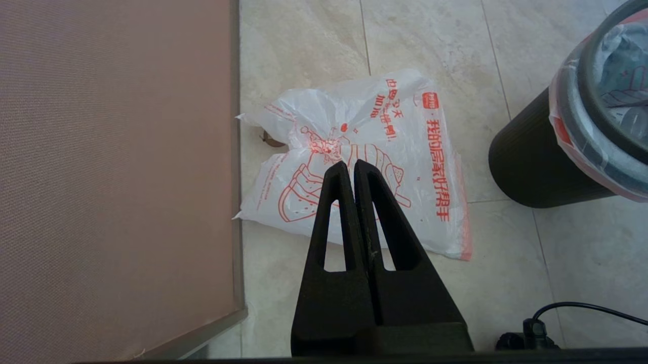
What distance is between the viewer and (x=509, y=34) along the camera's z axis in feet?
2.861

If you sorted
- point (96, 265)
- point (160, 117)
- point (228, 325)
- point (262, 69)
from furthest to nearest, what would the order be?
1. point (262, 69)
2. point (228, 325)
3. point (160, 117)
4. point (96, 265)

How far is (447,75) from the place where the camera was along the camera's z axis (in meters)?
0.814

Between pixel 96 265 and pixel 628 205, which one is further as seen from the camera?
pixel 628 205

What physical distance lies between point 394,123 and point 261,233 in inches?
13.69

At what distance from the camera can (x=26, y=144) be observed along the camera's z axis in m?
0.242

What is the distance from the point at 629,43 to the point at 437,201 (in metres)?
0.366

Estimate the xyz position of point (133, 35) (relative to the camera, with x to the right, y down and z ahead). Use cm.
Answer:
(-21.6, -16.8, 37.5)

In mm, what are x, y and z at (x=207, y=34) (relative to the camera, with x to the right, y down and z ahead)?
(-212, -270, 599)

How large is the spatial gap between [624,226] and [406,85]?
541 millimetres

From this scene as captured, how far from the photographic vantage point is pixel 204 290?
0.484 m

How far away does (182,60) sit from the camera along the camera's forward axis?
1.590 ft

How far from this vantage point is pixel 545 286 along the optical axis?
656 mm

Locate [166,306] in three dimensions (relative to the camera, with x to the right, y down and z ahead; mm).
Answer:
(-188, 146, 391)

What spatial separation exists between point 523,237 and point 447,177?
20.3cm

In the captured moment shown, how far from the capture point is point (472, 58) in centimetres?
83.6

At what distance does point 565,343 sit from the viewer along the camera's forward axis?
0.627m

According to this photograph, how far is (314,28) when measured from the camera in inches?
33.13

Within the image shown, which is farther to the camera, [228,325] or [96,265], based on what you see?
[228,325]

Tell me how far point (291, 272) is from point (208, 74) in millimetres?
401

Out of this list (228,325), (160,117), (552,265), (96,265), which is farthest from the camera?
(552,265)

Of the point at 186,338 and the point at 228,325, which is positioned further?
the point at 228,325

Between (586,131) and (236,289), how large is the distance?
592 mm
